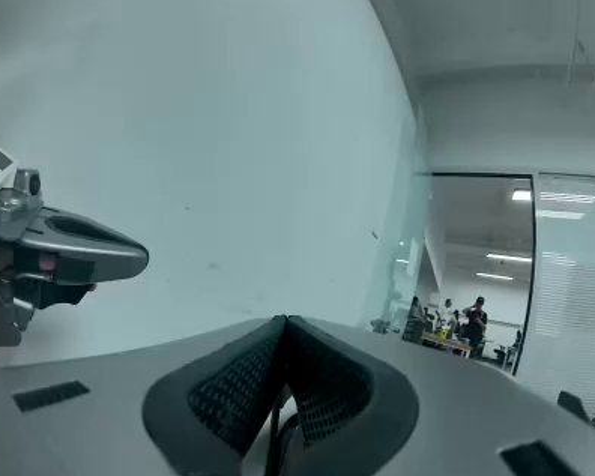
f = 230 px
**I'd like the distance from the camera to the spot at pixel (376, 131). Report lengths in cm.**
The camera is 98.6 centimeters from the spot at pixel (376, 131).

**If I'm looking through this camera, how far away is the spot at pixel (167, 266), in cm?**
Close to 36.4 centimeters.

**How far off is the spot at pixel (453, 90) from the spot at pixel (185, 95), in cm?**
260.2 centimeters or so.

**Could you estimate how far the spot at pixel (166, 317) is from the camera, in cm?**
Roughly 37.2 centimeters from the viewpoint.

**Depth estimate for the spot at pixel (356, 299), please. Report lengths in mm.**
It's about 1019 millimeters away.

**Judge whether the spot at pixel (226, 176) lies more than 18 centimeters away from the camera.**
Yes

